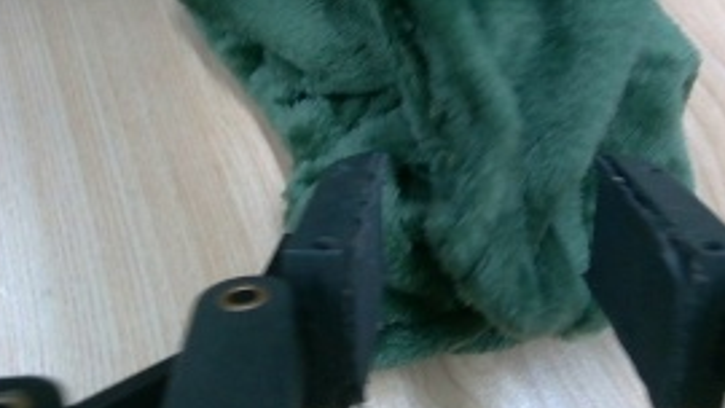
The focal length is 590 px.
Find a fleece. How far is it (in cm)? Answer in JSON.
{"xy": [441, 33], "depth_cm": 12.0}
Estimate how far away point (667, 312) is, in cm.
7.4
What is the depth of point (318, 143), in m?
0.163
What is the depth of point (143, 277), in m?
0.156
